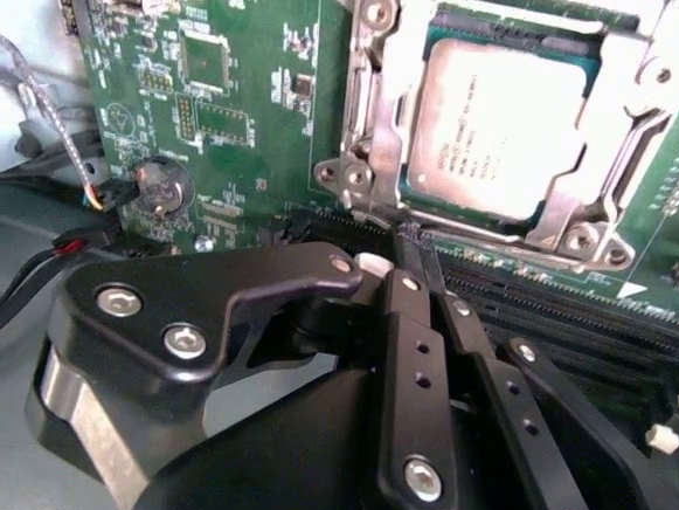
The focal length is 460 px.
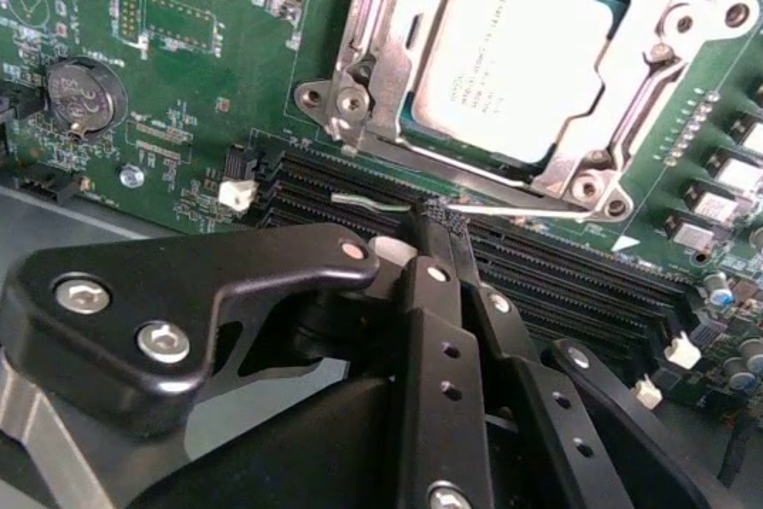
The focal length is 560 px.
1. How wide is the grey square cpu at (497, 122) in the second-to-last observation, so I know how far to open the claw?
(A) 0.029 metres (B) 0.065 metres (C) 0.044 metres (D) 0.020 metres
(C) 0.044 metres
